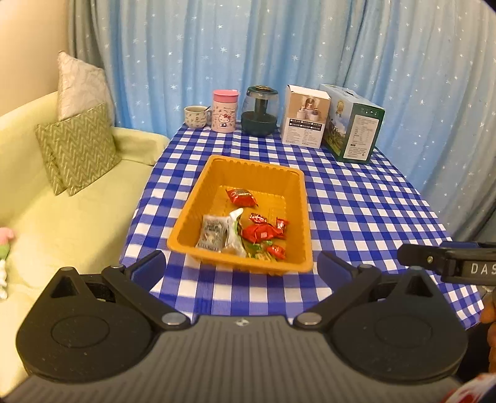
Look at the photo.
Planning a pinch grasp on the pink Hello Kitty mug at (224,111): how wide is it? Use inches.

3.2

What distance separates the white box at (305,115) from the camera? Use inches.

27.3

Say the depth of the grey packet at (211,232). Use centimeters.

39.7

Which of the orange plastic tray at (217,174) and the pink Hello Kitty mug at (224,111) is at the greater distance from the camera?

pink Hello Kitty mug

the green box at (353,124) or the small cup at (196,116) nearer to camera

green box

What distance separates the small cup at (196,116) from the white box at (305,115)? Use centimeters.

36.8

